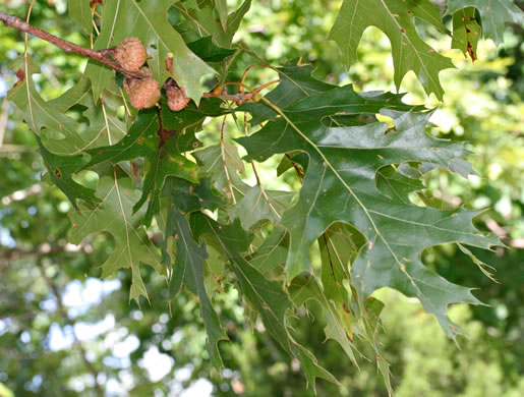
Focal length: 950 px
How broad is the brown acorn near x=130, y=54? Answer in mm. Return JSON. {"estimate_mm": 16}
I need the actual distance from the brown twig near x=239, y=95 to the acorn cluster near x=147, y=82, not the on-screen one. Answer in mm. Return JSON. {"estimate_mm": 65}
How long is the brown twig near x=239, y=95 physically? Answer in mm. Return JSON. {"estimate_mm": 42}
